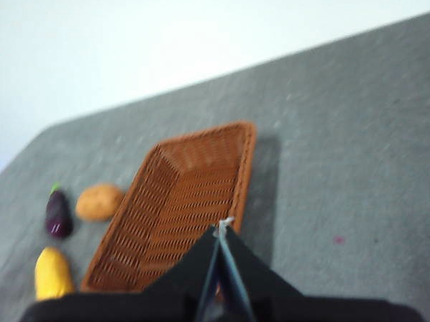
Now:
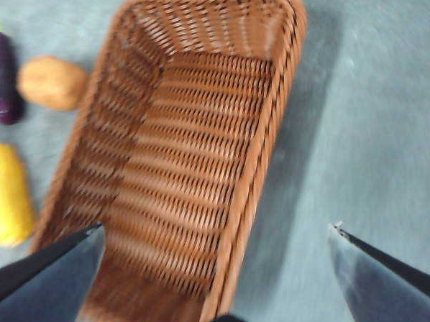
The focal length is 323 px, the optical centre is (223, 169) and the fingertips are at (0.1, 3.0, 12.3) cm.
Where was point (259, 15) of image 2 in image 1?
[231, 136]
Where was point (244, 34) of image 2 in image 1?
[223, 149]
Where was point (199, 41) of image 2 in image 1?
[198, 159]
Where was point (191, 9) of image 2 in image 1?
[193, 142]
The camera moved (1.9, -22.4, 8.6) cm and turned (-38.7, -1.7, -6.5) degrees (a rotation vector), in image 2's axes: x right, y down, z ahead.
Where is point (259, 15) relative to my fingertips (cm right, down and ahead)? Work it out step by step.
Match in image 1: (231, 136)
Lens distortion: small
Without the rotation = (231, 136) rotated by (38.7, 1.7, 6.5) degrees = (267, -146)
Disparity in y = -146 − 15 = -161 px
Pixels from centre = -146 − 169 = -315 px
Depth = (focal length × move down − pixels from centre × move ahead) / disparity = (323 × (-22.4) − (-315) × 8.6) / (-161) = (-7235.2 − (-2709)) / (-161) = -4526.2 / (-161) = 28.1 cm
Right of the camera = (x − centre x) × depth / focal length = (259 − 223) × 28.1 / 323 = 3.1 cm
Down from the camera = (y − centre y) × depth / focal length = (15 − 169) × 28.1 / 323 = -13.4 cm
Offset = (right, down, depth) − fingertips = (3.1, -13.4, 28.1) − (0.1, 3.0, 12.3) = (3.0, -16.4, 15.8) cm
Is that point where the fingertips would close? no
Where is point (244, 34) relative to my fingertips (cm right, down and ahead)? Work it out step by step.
Match in image 1: (223, 149)
Lens distortion: small
Without the rotation = (223, 149) rotated by (38.7, 1.7, 6.5) degrees = (254, -123)
Disparity in y = -123 − 34 = -157 px
Pixels from centre = -123 − 169 = -292 px
Depth = (focal length × move down − pixels from centre × move ahead) / disparity = (323 × (-22.4) − (-292) × 8.6) / (-157) = (-7235.2 − (-2511.2)) / (-157) = -4724 / (-157) = 30.1 cm
Right of the camera = (x − centre x) × depth / focal length = (244 − 223) × 30.1 / 323 = 2.0 cm
Down from the camera = (y − centre y) × depth / focal length = (34 − 169) × 30.1 / 323 = -12.6 cm
Offset = (right, down, depth) − fingertips = (2.0, -12.6, 30.1) − (0.1, 3.0, 12.3) = (1.9, -15.6, 17.8) cm
Is that point where the fingertips would close? no
